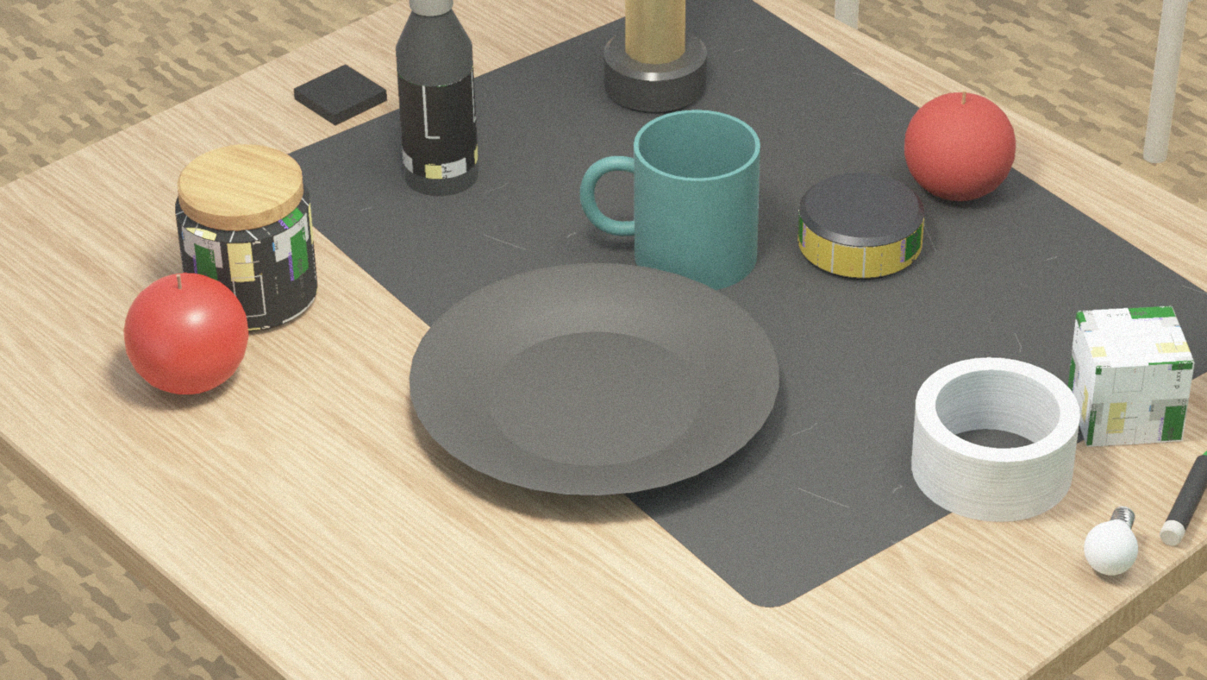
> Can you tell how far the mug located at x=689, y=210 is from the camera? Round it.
1.8 m
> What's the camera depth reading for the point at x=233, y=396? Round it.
1.8 m
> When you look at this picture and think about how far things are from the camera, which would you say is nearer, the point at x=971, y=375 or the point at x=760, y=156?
the point at x=971, y=375
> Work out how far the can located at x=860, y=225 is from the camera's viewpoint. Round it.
1.8 m
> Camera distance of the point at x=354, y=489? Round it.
1.7 m
